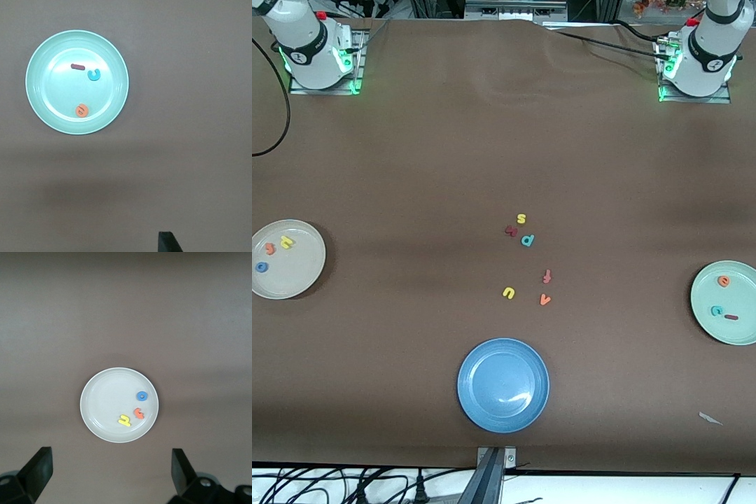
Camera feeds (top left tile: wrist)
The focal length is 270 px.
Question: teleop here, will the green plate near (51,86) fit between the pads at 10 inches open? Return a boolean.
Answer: True

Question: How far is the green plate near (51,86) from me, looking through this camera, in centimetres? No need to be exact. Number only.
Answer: 54

